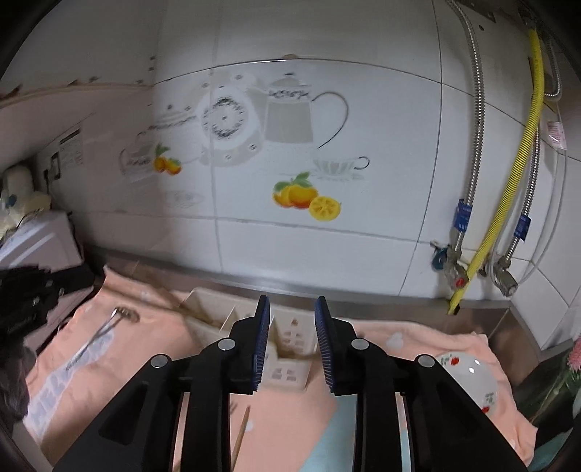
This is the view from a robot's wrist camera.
(1) Depth reading at the point at (421, 181), in m?
Solution: About 0.269 metres
(2) Measure the straight-line distance from the point at (295, 210) to the point at (337, 417). Measure in m.
Solution: About 0.334 metres
(3) Which is the far one, the point at (337, 417) or the point at (131, 274)?
Solution: The point at (131, 274)
(4) Give me the depth of the point at (258, 289). Measure in m.
Solution: About 0.384 metres
(5) Which of the point at (295, 210) and the point at (203, 235) is at the greater distance from the camera?
Solution: The point at (203, 235)
